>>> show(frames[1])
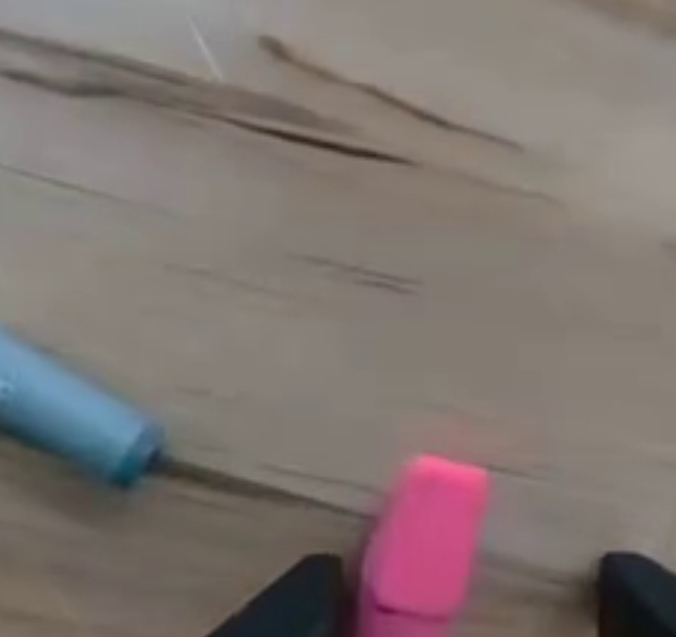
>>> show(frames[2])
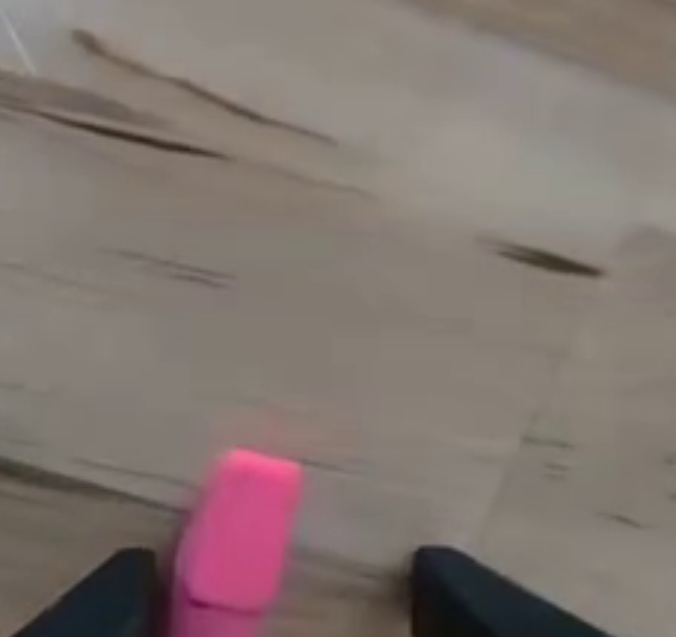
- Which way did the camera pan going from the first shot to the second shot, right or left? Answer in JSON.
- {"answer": "right"}
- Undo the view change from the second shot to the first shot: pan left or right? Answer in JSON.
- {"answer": "right"}
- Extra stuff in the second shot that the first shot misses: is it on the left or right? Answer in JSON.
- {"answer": "right"}
